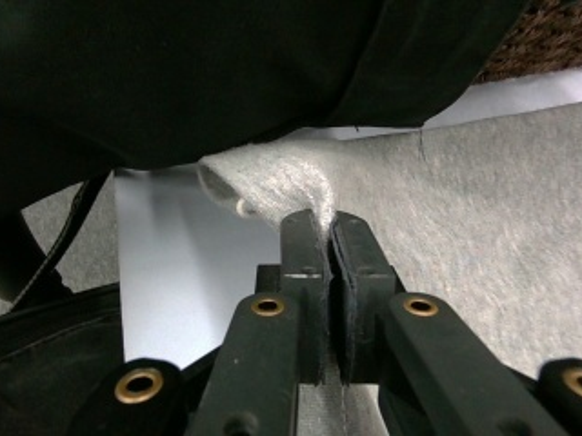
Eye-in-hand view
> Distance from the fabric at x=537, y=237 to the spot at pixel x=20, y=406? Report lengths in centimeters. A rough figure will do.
33 cm
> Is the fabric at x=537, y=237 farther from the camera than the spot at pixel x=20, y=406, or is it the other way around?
The spot at pixel x=20, y=406
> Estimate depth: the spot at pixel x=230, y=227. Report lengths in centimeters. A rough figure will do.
21 cm
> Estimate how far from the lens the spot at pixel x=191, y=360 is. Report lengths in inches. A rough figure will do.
7 in
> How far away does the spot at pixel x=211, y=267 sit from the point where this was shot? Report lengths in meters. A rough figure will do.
0.20 m
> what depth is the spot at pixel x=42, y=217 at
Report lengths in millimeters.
911 mm
